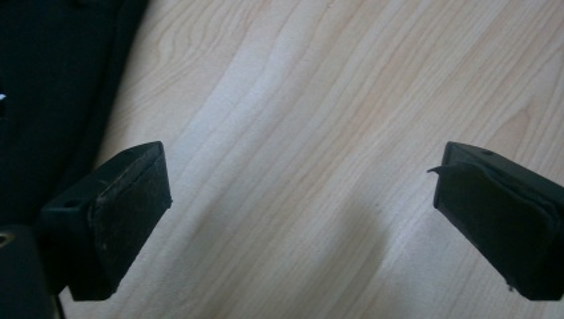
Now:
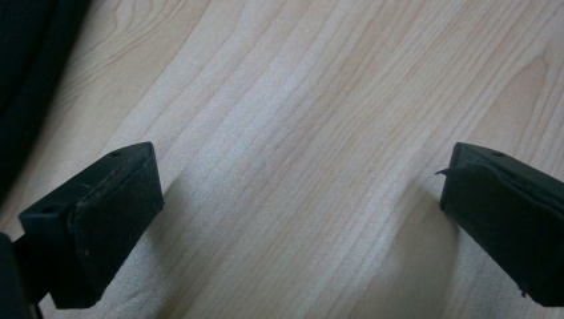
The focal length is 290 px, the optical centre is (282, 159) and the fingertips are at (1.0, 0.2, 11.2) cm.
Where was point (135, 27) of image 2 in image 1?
[175, 61]
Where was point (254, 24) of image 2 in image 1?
[282, 65]
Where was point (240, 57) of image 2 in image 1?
[269, 97]
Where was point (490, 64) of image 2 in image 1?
[482, 114]
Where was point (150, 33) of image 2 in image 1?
[190, 69]
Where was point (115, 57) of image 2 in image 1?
[159, 90]
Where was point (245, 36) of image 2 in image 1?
[274, 76]
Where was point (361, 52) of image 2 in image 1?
[373, 97]
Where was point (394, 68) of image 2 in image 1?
[401, 114]
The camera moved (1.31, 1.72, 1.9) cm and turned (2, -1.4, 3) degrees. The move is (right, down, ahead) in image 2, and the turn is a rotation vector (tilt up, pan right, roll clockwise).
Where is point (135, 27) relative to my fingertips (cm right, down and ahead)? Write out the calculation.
In image 1: (175, 61)
Lens distortion: small
Corrected for the turn = (175, 61) rotated by (-2, 1.4, -3) degrees = (179, 78)
Shift in y = 78 - 27 = 51 px
Pixels from centre = 78 - 159 = -81 px
Depth = (focal length × move down - pixels from centre × move ahead) / shift = (290 × 1.72 - (-81) × 1.9) / 51 = (498.8 - (-153.9)) / 51 = 652.7 / 51 = 12.8 cm
Right of the camera = (x - centre x) × depth / focal length = (135 - 282) × 12.8 / 290 = -6.5 cm
Down from the camera = (y - centre y) × depth / focal length = (27 - 159) × 12.8 / 290 = -5.8 cm
Offset = (right, down, depth) - fingertips = (-6.5, -5.8, 12.8) - (1.0, 0.2, 11.2) = (-7.5, -6.0, 1.6) cm
Would closing now pinch that exact spot? no
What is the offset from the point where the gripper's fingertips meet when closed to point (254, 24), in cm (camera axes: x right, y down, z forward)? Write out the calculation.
In image 1: (282, 65)
Lens distortion: small
Corrected for the turn = (282, 65) rotated by (-2, 1.4, -3) degrees = (284, 76)
Shift in y = 76 - 24 = 52 px
Pixels from centre = 76 - 159 = -83 px
Depth = (focal length × move down - pixels from centre × move ahead) / shift = (290 × 1.72 - (-83) × 1.9) / 52 = (498.8 - (-157.7)) / 52 = 656.5 / 52 = 12.6 cm
Right of the camera = (x - centre x) × depth / focal length = (254 - 282) × 12.6 / 290 = -1.2 cm
Down from the camera = (y - centre y) × depth / focal length = (24 - 159) × 12.6 / 290 = -5.9 cm
Offset = (right, down, depth) - fingertips = (-1.2, -5.9, 12.6) - (1.0, 0.2, 11.2) = (-2.2, -6.1, 1.4) cm
Would closing now pinch that exact spot? no
